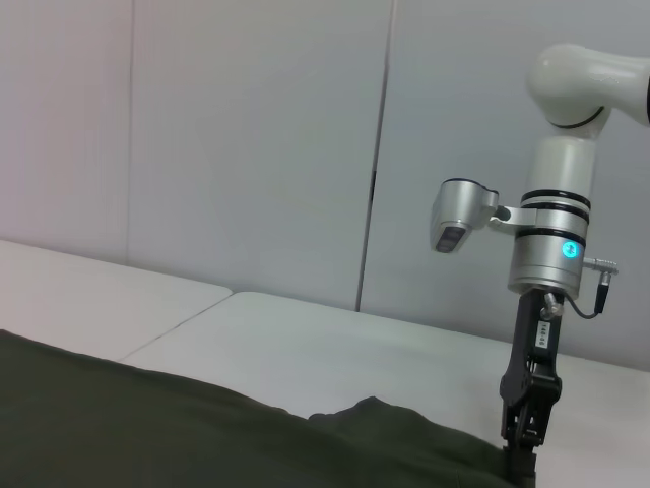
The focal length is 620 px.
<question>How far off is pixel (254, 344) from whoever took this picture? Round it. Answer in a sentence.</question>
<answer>I'd estimate 0.73 m.</answer>
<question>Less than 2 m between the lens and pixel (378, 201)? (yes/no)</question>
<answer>Yes.</answer>
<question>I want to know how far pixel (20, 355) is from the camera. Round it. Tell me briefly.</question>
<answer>About 0.64 m.</answer>
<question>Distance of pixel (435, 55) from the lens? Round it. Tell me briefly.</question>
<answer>Around 0.79 m.</answer>
